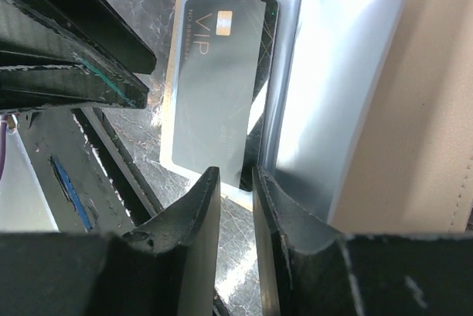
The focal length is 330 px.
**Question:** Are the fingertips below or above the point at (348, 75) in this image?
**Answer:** below

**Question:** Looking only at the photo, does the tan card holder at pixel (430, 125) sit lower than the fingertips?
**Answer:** no

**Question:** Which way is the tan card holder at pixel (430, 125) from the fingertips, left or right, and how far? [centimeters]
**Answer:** 7cm to the right

